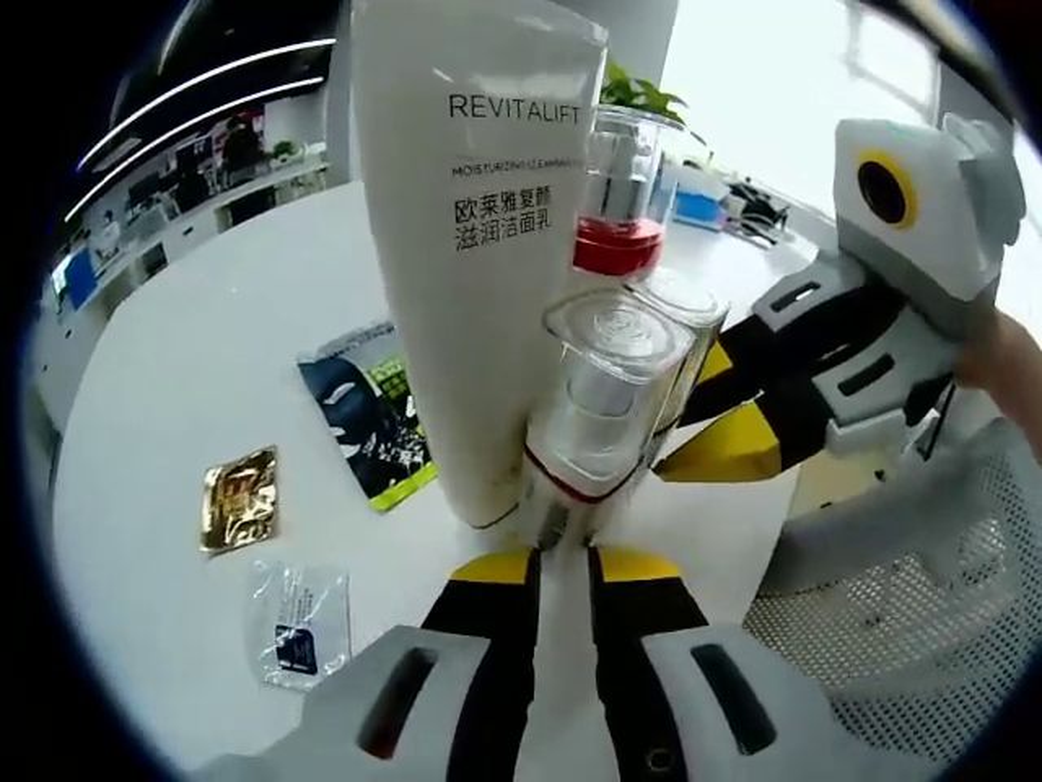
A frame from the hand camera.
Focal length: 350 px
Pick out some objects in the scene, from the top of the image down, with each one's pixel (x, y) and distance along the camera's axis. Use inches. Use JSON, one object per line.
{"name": "white cleanser tube", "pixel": [474, 116], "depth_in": 1.5}
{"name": "clear red container", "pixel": [632, 183], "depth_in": 3.2}
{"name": "blue box", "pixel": [696, 209], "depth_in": 24.4}
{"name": "clear plastic bottle", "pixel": [679, 297], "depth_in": 3.2}
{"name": "clear plastic bottle", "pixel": [621, 357], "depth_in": 2.5}
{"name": "black green packet", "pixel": [357, 380], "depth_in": 8.1}

